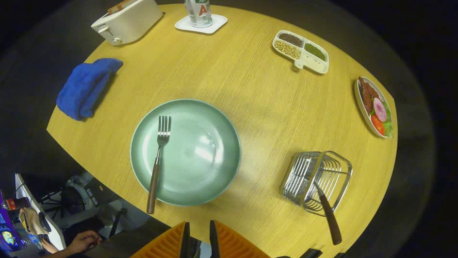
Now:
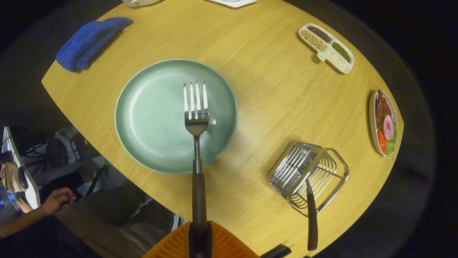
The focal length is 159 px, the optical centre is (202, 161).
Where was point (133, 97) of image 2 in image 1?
[143, 142]
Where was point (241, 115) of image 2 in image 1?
[243, 141]
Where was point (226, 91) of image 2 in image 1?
[224, 122]
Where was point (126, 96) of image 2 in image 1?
[137, 142]
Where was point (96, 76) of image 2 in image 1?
[102, 123]
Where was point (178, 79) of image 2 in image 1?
[180, 119]
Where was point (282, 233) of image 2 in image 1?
[308, 238]
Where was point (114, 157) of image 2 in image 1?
[135, 198]
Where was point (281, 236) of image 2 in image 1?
[308, 241]
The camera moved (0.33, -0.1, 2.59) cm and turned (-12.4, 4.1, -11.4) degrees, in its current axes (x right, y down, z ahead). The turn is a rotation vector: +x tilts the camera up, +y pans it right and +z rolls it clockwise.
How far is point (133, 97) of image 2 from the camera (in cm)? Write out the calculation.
Match in image 1: (143, 142)
Lens distortion: too large to triangulate
Estimated depth ≈ 23.8 cm
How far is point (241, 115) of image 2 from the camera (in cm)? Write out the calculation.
Match in image 1: (243, 141)
Lens distortion: too large to triangulate
Estimated depth ≈ 25.2 cm
